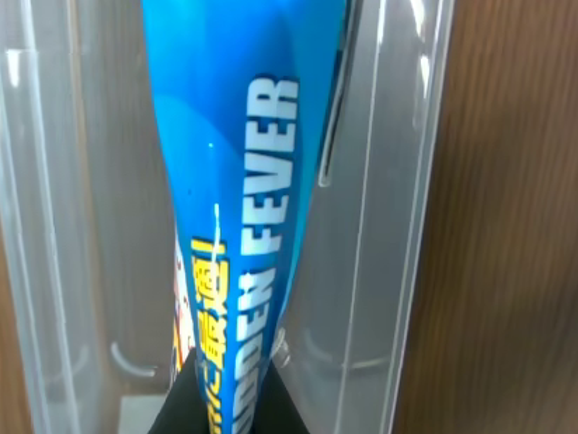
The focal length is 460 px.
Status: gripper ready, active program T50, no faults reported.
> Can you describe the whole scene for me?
A shiny blue packet with white and yellow lettering is seen close up, with dark gripper tips at the bottom of the view. Behind it is a clear plastic container. The container rests on a brown wood-grain surface.
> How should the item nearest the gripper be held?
Gently, without crushing or tearing it
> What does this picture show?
It shows a blue packet with white and yellow writing in front of a clear plastic container on a brown surface.
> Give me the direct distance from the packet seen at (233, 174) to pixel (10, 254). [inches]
~8.3 inches
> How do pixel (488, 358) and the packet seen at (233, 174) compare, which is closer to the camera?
the packet seen at (233, 174)
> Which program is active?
T50
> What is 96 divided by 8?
12
